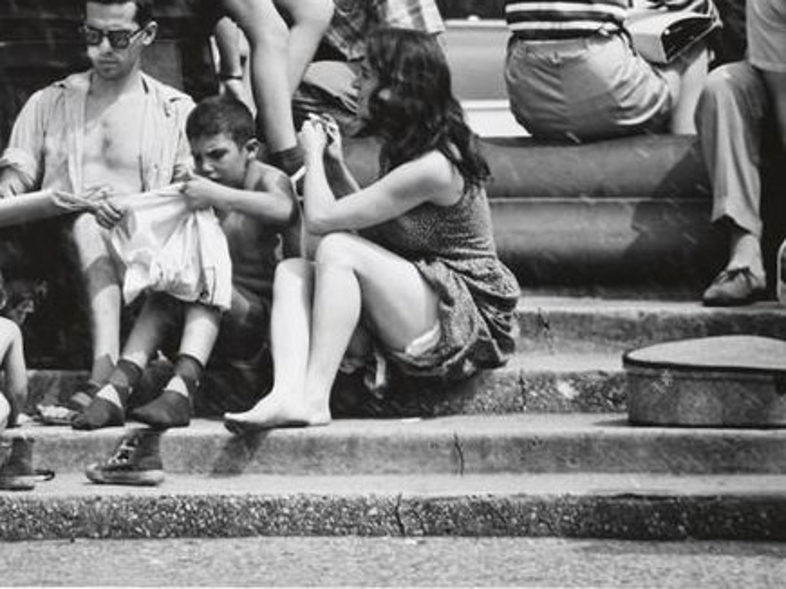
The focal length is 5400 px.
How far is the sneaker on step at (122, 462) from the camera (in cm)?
1522.7
